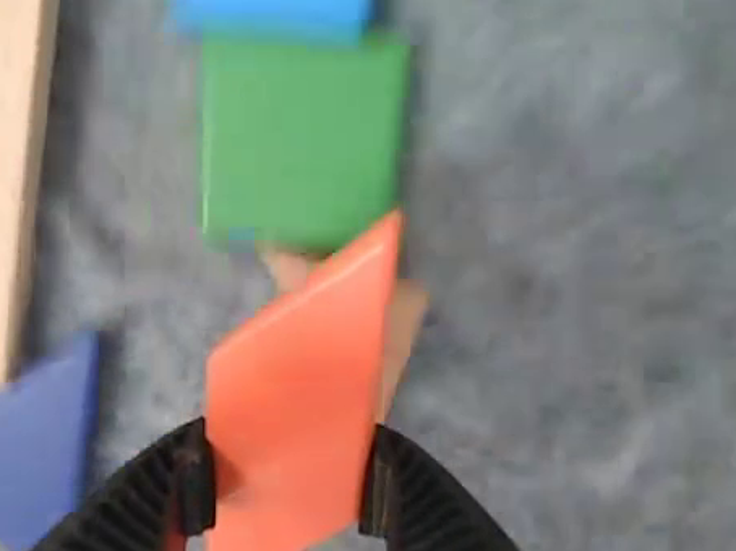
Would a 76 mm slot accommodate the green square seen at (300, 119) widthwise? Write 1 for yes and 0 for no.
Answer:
1
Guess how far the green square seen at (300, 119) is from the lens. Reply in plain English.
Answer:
It's 133 mm away.
